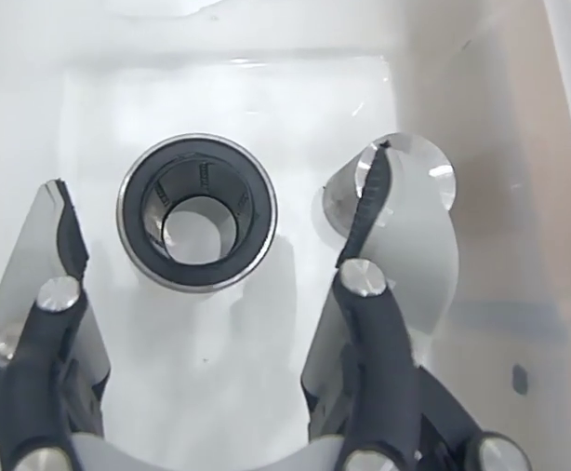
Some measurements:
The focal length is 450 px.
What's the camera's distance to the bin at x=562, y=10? 5.3 in.
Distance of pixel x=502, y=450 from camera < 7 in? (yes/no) Yes.
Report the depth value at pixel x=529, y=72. 5.7 in.
